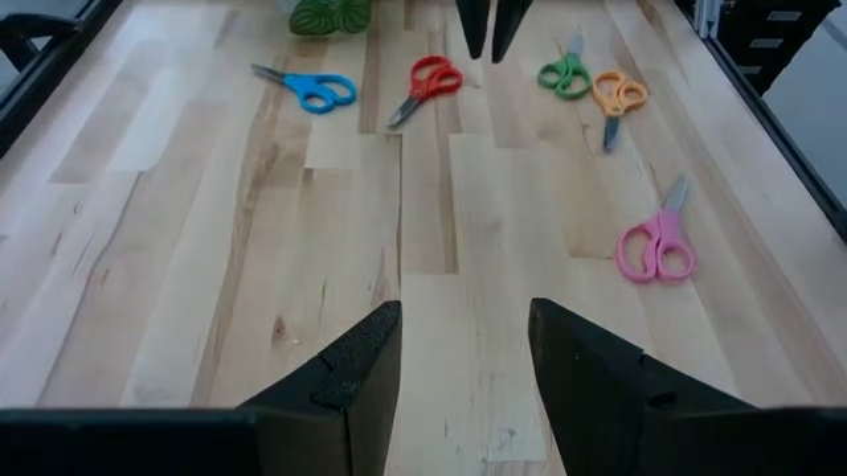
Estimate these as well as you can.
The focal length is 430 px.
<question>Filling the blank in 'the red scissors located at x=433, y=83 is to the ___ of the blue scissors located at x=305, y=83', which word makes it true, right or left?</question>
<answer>right</answer>
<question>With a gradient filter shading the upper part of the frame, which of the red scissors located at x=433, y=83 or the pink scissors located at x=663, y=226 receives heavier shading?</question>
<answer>the red scissors</answer>
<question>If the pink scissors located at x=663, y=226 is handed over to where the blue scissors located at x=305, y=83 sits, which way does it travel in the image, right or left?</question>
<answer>left</answer>
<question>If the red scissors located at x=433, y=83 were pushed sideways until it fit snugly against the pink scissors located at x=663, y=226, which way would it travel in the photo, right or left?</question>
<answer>right</answer>
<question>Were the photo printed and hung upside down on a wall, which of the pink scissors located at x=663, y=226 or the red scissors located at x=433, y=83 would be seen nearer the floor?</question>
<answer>the red scissors</answer>
